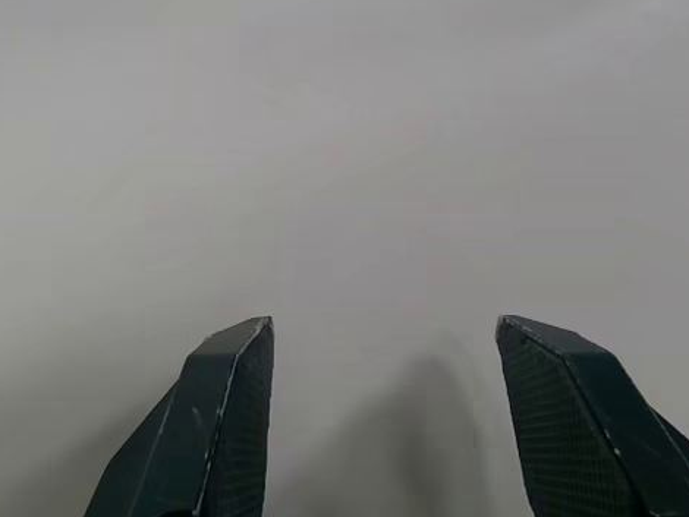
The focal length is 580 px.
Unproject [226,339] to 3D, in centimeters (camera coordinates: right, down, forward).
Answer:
(-1.8, 1.2, 8.8)

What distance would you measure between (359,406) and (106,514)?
6.1cm

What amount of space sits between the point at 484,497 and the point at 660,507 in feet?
0.14

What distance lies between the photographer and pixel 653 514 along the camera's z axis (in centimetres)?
5.7

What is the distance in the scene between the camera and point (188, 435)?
0.06m

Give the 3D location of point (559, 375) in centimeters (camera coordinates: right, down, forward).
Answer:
(2.8, 1.5, 7.5)

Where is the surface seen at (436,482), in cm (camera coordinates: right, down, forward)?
(1.6, 4.0, 10.1)

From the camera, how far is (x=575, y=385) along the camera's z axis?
71 millimetres

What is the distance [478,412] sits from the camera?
0.11 m

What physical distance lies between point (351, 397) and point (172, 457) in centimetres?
5.5

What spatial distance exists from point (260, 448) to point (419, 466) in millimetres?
33

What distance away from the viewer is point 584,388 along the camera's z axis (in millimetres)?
70

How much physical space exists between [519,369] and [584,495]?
0.099 feet

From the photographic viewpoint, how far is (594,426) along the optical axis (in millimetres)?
66

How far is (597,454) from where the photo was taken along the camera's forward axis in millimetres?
65

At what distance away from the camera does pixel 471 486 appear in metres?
0.10

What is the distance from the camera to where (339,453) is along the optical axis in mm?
106
